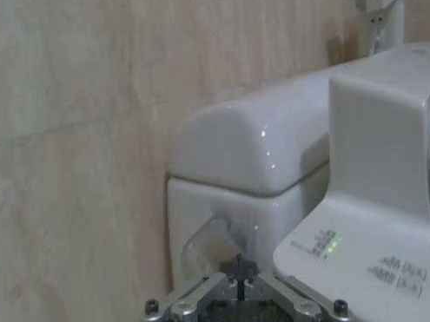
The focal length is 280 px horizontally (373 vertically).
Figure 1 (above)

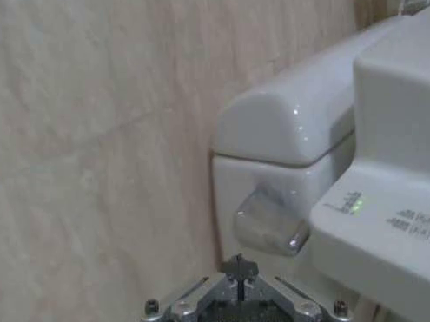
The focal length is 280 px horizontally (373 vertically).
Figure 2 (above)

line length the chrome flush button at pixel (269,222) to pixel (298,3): 39.5 cm
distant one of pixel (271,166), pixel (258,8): pixel (258,8)
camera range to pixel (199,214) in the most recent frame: 38.7 cm
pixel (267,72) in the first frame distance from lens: 52.1 cm
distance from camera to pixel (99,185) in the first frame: 28.7 cm
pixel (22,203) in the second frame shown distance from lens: 25.7 cm
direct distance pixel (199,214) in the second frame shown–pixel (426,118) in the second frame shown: 26.8 cm
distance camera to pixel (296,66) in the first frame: 59.7 cm
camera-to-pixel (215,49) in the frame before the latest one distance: 42.4 cm
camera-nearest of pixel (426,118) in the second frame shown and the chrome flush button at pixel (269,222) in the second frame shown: pixel (426,118) in the second frame shown
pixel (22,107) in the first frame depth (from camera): 24.5 cm
